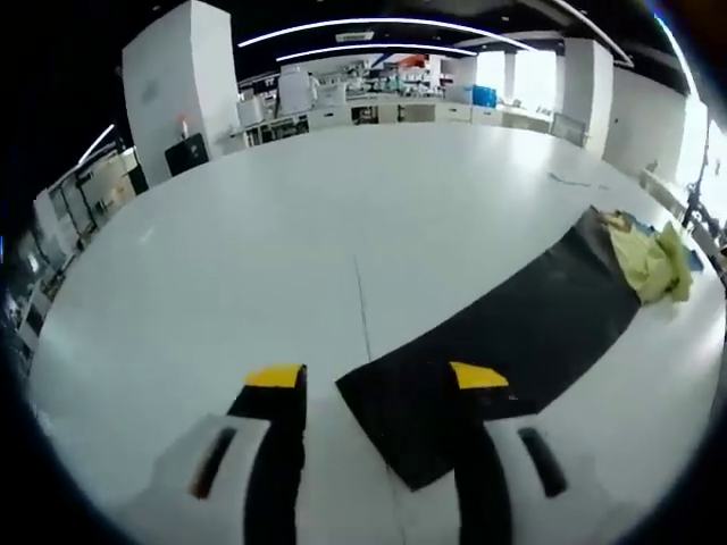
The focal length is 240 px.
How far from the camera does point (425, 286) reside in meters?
0.200

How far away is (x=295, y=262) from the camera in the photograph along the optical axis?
0.235m

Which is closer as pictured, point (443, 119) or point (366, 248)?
point (366, 248)

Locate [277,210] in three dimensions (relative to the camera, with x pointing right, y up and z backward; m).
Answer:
(-0.140, 0.082, -0.324)

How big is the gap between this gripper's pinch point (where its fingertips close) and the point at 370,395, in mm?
32

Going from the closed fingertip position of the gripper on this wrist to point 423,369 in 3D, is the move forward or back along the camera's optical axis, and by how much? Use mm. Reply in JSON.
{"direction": "forward", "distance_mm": 21}

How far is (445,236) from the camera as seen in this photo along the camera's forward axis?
0.816ft

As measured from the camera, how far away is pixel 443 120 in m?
1.978

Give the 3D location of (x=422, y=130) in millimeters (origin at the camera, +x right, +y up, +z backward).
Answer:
(156, 442, -674)

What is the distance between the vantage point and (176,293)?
21.4cm

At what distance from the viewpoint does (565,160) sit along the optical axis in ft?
1.686

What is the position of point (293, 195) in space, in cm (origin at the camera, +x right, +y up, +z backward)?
(-12.7, 11.3, -35.6)

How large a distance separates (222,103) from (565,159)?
2.811 metres

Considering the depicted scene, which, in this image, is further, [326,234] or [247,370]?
[326,234]

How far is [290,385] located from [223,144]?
8.560 ft

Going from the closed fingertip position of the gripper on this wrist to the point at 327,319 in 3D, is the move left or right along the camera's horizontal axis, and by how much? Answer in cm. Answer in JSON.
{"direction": "left", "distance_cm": 3.3}

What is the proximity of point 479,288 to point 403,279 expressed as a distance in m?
0.068

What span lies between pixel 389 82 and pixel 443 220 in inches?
248.46

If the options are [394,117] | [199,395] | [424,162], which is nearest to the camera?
[199,395]

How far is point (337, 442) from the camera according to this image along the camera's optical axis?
4.47 inches

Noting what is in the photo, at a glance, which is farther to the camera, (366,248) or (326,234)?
(326,234)

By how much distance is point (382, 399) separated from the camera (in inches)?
5.25

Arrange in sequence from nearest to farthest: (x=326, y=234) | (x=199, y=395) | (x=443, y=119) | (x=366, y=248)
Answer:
(x=199, y=395) < (x=366, y=248) < (x=326, y=234) < (x=443, y=119)

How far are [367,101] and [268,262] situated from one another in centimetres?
257.2

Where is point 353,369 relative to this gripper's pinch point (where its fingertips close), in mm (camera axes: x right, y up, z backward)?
(-11, -18, -26)

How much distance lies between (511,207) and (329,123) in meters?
2.065

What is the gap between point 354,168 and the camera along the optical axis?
422 mm
